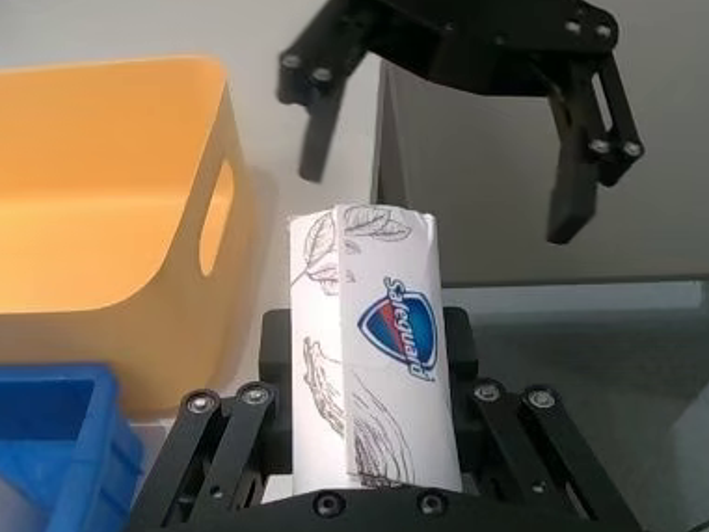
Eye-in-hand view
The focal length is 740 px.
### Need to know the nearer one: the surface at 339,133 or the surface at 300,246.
The surface at 300,246.

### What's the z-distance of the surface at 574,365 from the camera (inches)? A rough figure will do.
48 inches.

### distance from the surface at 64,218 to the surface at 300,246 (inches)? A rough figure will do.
18 inches.

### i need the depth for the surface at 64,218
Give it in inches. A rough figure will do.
22 inches.

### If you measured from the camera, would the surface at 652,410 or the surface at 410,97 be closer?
The surface at 410,97.

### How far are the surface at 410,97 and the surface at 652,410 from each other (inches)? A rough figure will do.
25 inches.

